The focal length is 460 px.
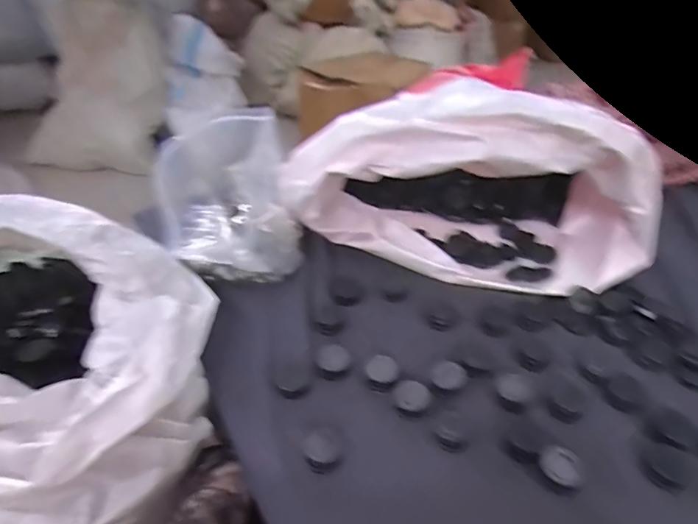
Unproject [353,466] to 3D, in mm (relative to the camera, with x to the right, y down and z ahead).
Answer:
(4, 175, 391)

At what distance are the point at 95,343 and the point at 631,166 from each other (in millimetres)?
595

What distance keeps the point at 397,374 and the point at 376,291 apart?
0.142 meters

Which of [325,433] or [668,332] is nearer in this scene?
[325,433]

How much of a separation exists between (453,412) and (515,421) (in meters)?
0.058

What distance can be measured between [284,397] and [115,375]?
0.156m

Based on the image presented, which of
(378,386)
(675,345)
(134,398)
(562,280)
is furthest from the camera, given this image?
(562,280)

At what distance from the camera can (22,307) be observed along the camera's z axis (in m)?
0.559

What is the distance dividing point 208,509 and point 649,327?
509mm

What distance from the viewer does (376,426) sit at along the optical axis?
0.419m

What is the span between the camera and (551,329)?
526 mm

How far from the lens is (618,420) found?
0.433 metres

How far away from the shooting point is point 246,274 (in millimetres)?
582

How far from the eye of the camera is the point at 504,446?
0.410 m

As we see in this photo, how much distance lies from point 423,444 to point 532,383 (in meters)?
0.138

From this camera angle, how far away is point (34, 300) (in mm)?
563

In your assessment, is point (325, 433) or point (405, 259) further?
point (405, 259)

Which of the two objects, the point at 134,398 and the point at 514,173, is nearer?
the point at 134,398

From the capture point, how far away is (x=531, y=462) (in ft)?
1.318

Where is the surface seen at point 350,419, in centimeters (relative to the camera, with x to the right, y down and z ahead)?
(0.2, 14.7, 42.4)

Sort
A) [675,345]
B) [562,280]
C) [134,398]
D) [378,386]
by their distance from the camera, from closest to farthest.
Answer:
[134,398], [378,386], [675,345], [562,280]

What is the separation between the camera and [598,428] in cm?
42.6

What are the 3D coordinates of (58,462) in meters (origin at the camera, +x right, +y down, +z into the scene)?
(-0.224, 0.154, 0.352)
